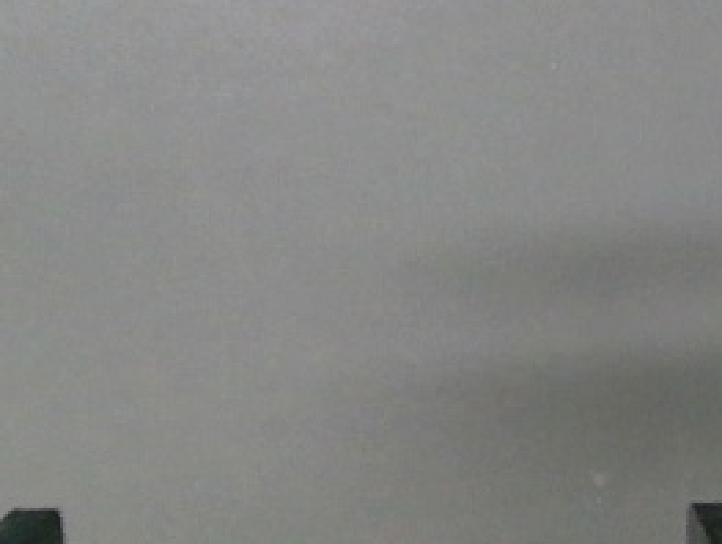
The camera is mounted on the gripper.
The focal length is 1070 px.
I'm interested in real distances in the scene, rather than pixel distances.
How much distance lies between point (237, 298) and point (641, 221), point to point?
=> 19.7 cm
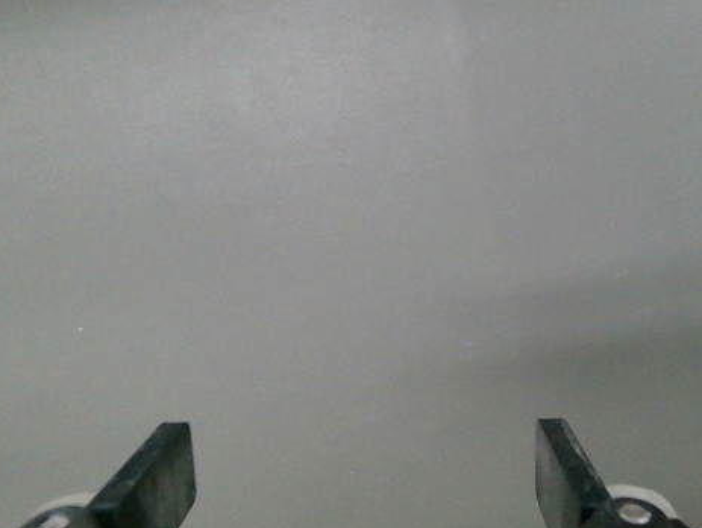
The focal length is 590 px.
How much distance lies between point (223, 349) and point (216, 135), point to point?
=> 21.4 cm
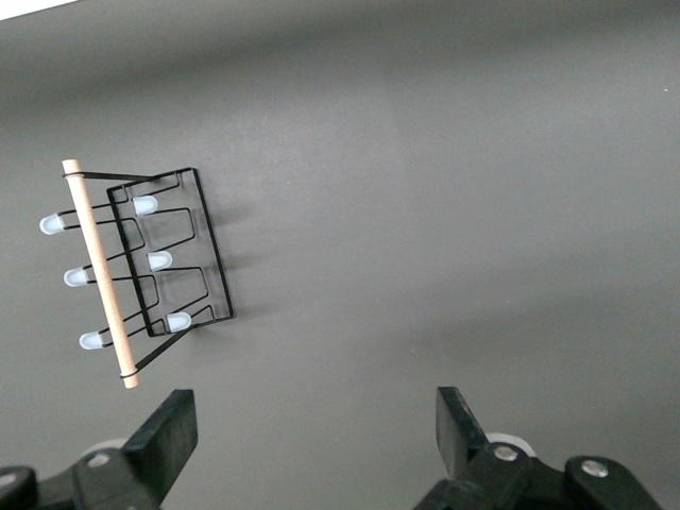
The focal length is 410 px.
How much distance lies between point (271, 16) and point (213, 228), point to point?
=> 30.4 cm
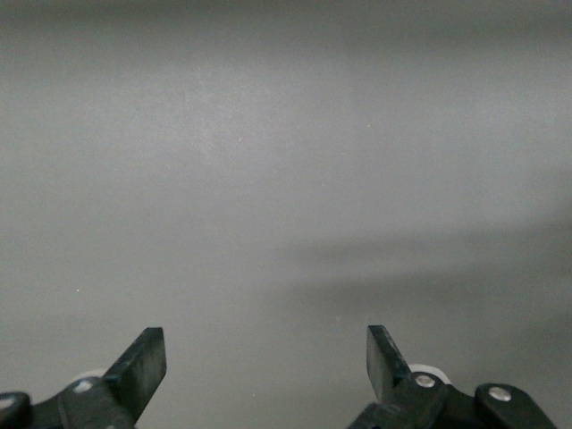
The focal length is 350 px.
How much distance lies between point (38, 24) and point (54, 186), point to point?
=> 22.0 cm
